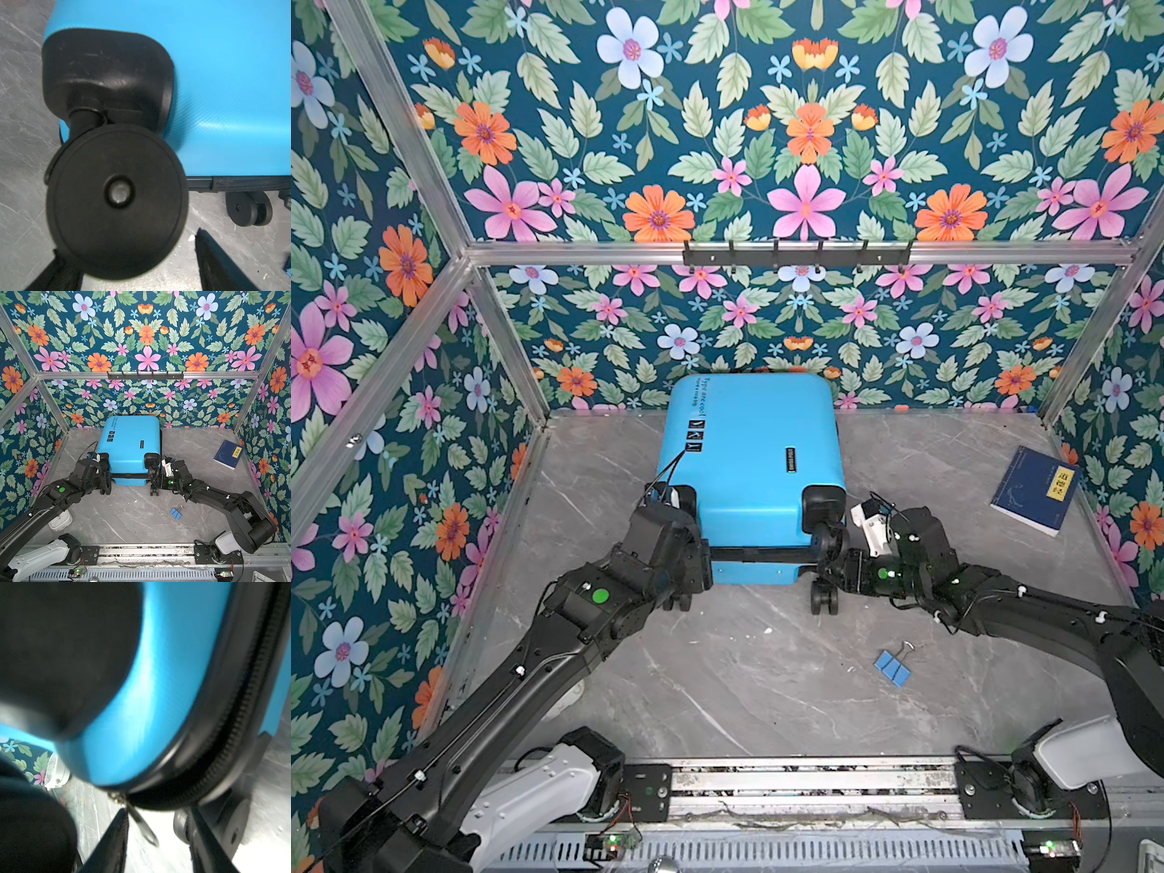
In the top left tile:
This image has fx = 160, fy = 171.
What's the depth of the spot at (252, 199) in this frame? Reply in plain English.
=> The image puts the spot at (252, 199) at a depth of 0.265 m.
What's the depth of the spot at (255, 182) in this frame? Reply in plain English.
=> The image puts the spot at (255, 182) at a depth of 0.177 m.
What's the depth of the spot at (76, 273) in this frame? Reply in plain English.
=> The image puts the spot at (76, 273) at a depth of 0.078 m.
